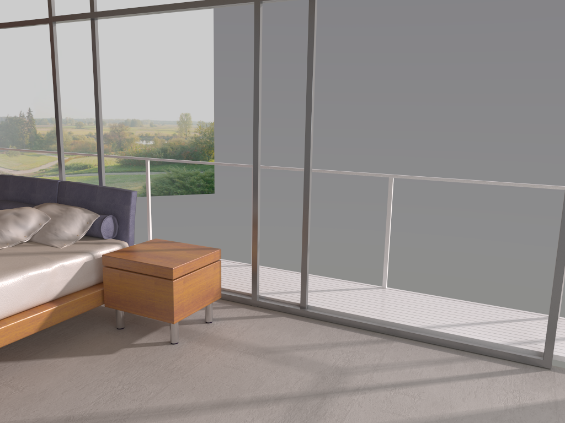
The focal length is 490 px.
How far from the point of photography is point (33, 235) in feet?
12.2

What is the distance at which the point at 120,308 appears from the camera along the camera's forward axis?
3436 mm

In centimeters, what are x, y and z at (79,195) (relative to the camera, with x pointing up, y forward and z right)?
(14, 414, -172)

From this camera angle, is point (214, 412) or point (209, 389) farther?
point (209, 389)

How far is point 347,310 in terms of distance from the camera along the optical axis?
3791 mm

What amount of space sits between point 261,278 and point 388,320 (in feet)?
4.36

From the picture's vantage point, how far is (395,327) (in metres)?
3.54

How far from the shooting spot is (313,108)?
11.8 ft

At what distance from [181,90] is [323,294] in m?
21.2

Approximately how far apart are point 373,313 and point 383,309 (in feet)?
0.41

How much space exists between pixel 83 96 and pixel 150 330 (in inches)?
825

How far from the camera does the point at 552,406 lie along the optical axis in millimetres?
2692

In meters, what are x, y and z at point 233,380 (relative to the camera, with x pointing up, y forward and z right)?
(-1.00, 2.90, -0.29)

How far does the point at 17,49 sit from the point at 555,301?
23.0m

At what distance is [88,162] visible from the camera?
2253 centimetres

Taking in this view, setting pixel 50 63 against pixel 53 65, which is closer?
pixel 53 65

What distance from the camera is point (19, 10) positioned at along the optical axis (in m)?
20.4

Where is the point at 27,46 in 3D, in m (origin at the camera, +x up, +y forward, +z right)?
(7.01, 20.74, -10.82)

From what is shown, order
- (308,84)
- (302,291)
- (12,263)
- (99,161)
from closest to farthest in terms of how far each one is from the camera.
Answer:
1. (12,263)
2. (308,84)
3. (302,291)
4. (99,161)

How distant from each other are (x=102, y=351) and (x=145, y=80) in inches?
849

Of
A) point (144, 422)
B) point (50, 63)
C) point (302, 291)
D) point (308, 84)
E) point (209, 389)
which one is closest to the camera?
point (144, 422)

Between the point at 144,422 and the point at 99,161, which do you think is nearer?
the point at 144,422

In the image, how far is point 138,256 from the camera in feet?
11.2
